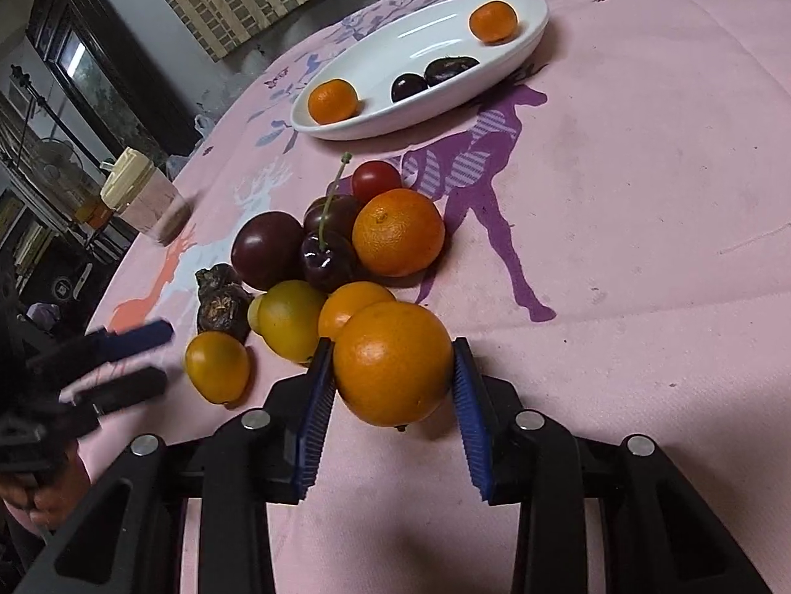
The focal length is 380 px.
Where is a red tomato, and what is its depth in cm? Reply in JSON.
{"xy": [372, 178], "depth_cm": 21.5}
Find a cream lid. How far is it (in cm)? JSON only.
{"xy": [132, 165], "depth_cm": 37.3}
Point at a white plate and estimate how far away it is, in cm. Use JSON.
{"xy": [438, 31], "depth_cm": 36.5}
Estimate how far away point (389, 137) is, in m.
0.276
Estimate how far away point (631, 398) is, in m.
0.095
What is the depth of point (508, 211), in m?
0.175
